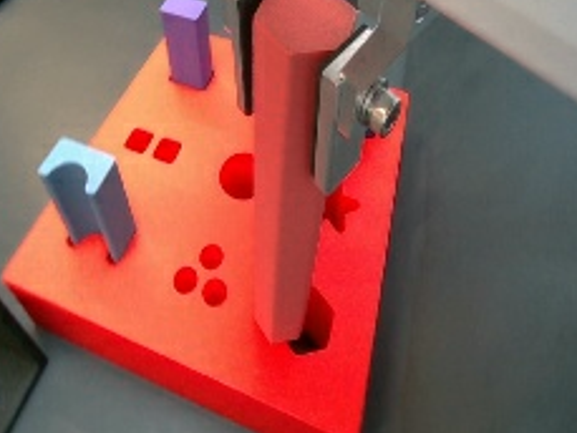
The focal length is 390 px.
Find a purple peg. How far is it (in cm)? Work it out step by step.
Pixel: (190, 41)
Edges: (167, 43), (207, 39)
Size in the image = √((207 − 167)² + (43 − 39)²) = 40 px
Actual size ≈ 3.3 cm
Distance from the camera = focal length × actual size ÷ size in the image = 390 × 3.3 ÷ 40 = 32.2 cm
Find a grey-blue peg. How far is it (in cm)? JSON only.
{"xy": [76, 197], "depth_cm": 24.2}
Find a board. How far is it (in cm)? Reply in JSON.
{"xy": [142, 288], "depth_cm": 24.4}
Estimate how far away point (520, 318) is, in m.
0.202
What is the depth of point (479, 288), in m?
0.229
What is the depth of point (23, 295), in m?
0.247
